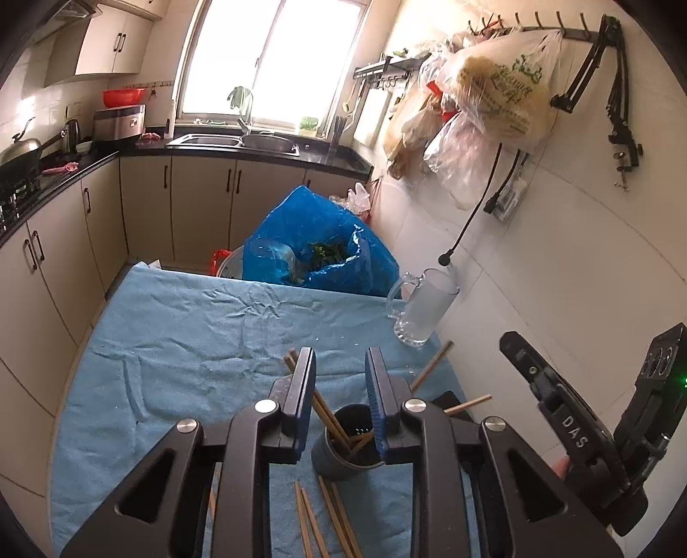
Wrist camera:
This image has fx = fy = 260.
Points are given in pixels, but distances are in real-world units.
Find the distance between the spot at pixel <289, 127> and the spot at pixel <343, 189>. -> Roughly 2.5 feet.
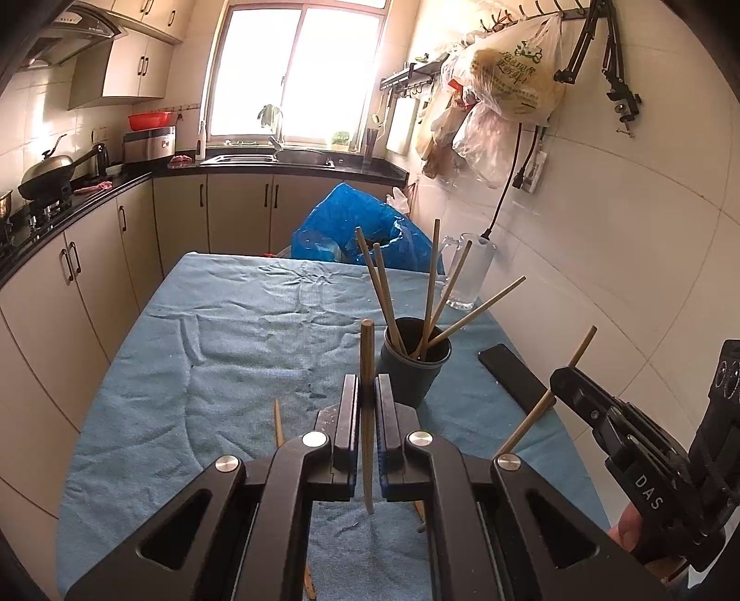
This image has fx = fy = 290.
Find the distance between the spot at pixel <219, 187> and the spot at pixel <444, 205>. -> Roughly 3.7 feet.
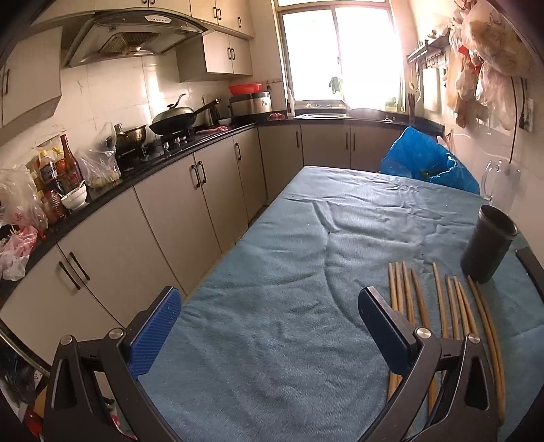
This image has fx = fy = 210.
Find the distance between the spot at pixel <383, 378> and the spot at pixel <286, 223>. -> Roughly 1.0 feet.
